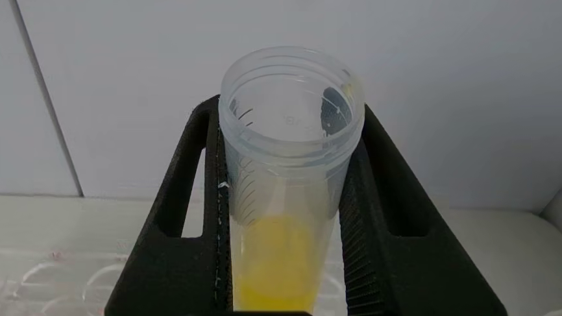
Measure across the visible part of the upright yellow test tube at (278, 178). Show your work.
Real size ~ 2.8 cm
Edges: (228, 177), (344, 180)
Size in pixels = sqrt((344 - 228)**2 + (180 - 177)**2) = 116 px
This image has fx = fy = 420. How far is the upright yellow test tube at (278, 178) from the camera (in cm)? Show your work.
Distance from the camera = focal length * real size / size in pixels = 420 * 2.8 / 116 = 10.1 cm
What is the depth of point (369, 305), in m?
0.077
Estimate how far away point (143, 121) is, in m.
0.302
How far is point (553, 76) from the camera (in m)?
0.273
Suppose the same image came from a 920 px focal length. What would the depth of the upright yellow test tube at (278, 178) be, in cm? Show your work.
Distance from the camera = focal length * real size / size in pixels = 920 * 2.8 / 116 = 22.2 cm
